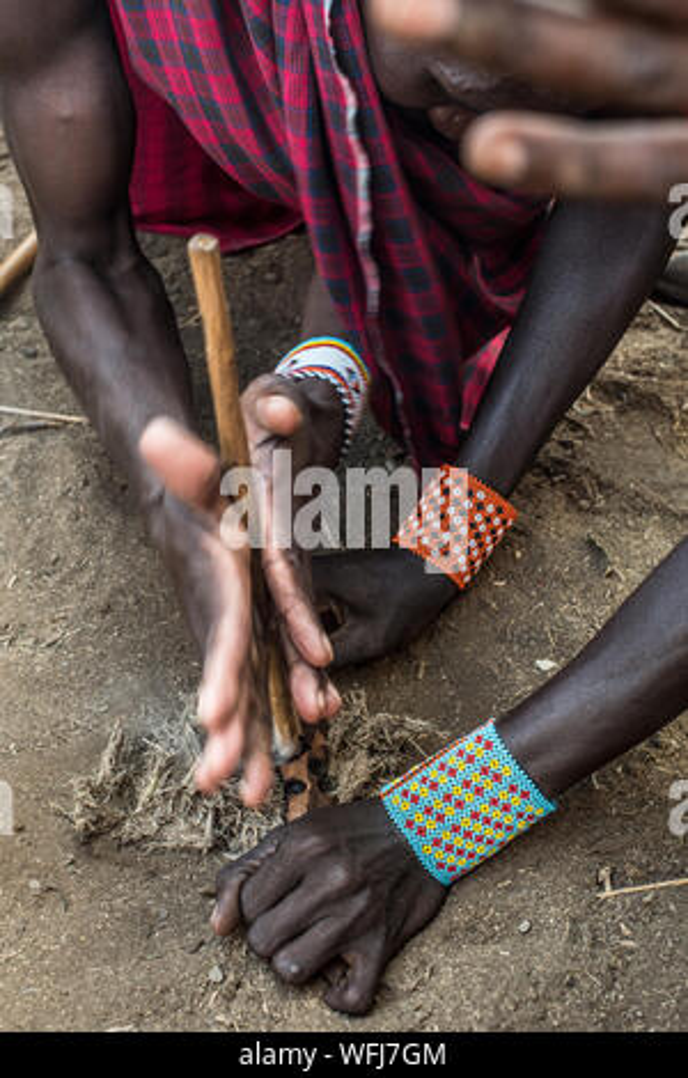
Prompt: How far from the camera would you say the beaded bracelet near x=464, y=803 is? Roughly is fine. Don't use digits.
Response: One hundred twenty-nine centimetres.

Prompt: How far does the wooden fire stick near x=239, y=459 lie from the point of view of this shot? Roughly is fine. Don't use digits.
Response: One hundred sixteen centimetres.

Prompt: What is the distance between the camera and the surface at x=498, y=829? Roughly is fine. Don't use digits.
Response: One hundred thirty centimetres.

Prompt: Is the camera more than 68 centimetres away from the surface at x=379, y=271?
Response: Yes.

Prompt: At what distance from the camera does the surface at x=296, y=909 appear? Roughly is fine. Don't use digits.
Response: One hundred twenty-seven centimetres.

